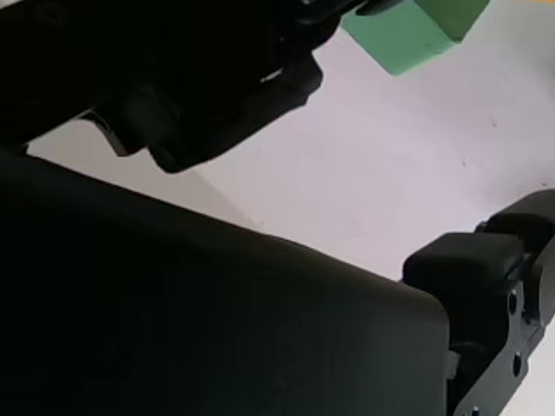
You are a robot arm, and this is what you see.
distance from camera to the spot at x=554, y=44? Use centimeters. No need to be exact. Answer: 27
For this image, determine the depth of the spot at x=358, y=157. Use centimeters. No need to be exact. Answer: 48
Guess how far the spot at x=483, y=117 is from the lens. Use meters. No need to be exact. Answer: 0.35
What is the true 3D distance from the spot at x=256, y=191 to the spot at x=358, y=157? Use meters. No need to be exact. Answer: 0.21
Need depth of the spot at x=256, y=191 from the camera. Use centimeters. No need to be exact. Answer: 67
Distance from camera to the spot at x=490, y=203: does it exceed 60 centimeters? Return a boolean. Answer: False
